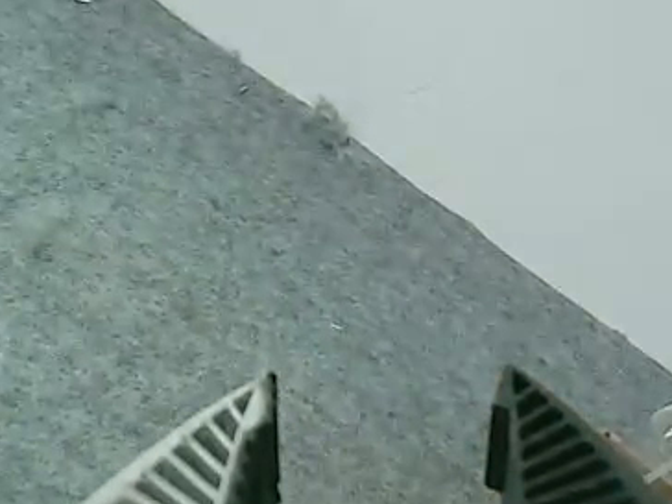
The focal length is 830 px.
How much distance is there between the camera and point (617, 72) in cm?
50.3

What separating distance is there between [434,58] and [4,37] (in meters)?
0.257

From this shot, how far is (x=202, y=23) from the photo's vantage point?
602mm

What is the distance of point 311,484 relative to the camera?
13.65 inches

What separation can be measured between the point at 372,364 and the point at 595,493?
1.042 ft

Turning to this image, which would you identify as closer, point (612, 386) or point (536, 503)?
point (536, 503)

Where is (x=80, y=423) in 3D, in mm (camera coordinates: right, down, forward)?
(-98, 66, 321)

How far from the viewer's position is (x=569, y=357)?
0.499m

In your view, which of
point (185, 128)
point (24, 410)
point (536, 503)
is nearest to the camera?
point (536, 503)

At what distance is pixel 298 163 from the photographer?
51.9cm

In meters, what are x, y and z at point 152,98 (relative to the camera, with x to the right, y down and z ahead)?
(-0.108, -0.090, 0.503)

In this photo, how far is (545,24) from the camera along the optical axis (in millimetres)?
514

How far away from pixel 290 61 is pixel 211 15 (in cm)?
6.6

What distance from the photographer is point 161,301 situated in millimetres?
387

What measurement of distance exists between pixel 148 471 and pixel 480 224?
18.94 inches

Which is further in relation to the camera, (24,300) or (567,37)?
(567,37)

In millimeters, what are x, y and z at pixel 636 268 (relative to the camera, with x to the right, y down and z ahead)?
(195, 11, 533)

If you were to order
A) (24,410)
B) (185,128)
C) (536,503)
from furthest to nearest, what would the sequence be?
(185,128)
(24,410)
(536,503)

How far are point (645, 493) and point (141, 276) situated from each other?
1.054 ft

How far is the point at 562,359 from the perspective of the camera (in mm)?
493

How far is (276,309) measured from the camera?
1.370ft

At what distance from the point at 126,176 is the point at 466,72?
23.1 cm

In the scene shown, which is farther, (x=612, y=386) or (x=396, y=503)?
(x=612, y=386)
